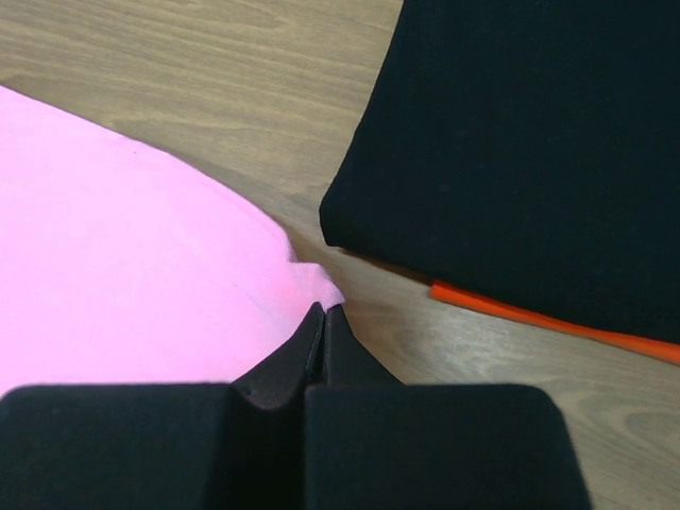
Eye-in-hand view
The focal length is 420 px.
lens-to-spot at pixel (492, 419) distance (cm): 3
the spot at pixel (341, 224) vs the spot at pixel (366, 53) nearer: spot at pixel (341, 224)
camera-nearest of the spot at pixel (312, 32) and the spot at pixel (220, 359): spot at pixel (220, 359)
